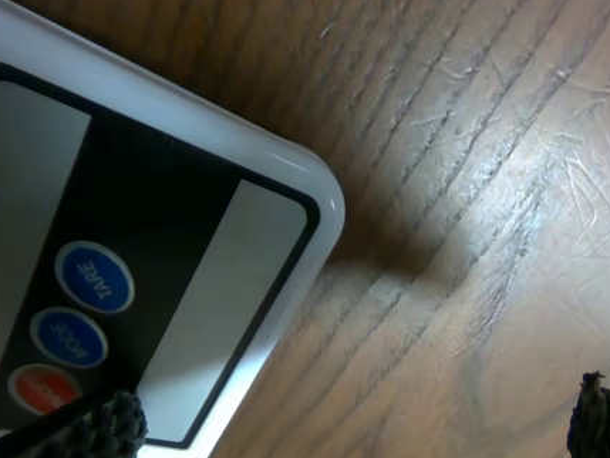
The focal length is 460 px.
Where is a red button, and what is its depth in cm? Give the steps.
Location: (44, 387)
Opposite edges: (15, 400), (67, 374)
Size in pixels = sqrt((67 - 15)**2 + (400 - 374)**2) = 58 px
Physical size ~ 1.1 cm
Depth = focal length * physical size / size in pixels = 460 * 1.1 / 58 = 8.7 cm
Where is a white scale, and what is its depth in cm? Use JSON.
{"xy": [122, 224], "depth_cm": 7.6}
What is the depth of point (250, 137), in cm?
7.8
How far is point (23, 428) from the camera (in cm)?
7.1
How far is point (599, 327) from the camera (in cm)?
14.1
